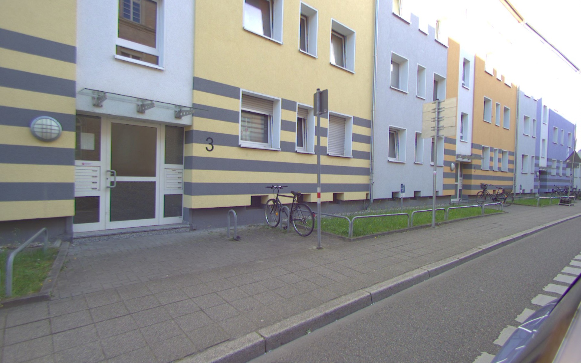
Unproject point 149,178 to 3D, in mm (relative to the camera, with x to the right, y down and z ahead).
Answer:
(-2900, 8, 6361)

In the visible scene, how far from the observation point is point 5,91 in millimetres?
4531

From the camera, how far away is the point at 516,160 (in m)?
21.0

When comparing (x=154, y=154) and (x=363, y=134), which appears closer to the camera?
(x=154, y=154)

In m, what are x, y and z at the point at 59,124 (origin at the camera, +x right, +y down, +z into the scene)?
(-3.71, -0.84, 4.90)

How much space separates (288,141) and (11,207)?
5.84m

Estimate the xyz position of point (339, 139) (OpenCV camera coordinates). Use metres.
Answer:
(1.82, -1.25, 10.23)

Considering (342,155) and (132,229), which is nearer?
(132,229)

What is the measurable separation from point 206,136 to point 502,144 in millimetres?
19863

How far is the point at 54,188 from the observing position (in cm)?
494

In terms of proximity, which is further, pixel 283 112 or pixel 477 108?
pixel 477 108

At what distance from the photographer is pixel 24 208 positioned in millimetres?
4726

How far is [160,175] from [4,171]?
249 cm

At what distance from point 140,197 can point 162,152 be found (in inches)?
40.6

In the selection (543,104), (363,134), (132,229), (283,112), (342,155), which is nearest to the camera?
(132,229)

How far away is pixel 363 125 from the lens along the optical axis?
416 inches

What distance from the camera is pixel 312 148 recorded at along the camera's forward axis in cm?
908

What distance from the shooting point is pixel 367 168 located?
35.4 ft

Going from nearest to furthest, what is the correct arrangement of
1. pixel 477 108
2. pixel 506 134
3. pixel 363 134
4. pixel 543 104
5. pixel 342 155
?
pixel 342 155 → pixel 363 134 → pixel 477 108 → pixel 506 134 → pixel 543 104

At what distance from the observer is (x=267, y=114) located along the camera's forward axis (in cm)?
843

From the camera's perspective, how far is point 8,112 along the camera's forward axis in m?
4.56

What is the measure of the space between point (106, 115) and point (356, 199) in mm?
7952

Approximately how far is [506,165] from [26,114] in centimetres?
2459
